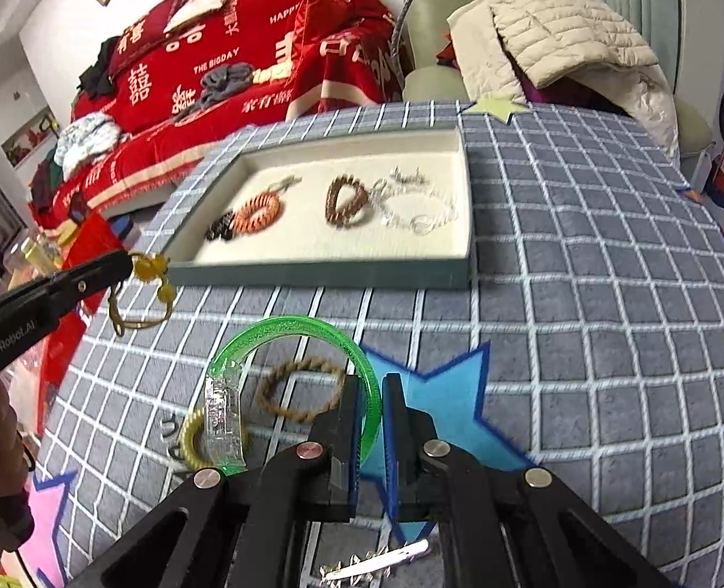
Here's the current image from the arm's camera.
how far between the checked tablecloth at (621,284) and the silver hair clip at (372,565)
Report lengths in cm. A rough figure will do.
I get 26 cm.
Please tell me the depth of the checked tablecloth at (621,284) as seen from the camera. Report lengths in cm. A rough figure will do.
It's 20 cm away.
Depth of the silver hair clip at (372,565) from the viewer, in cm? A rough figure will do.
13 cm or so.
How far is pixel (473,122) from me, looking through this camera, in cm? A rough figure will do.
About 40 cm from the camera.
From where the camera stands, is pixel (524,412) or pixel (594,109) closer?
Pixel (524,412) is the nearer one.
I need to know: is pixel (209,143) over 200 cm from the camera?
No.
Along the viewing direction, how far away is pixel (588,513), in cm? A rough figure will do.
Roughly 4 cm from the viewpoint.
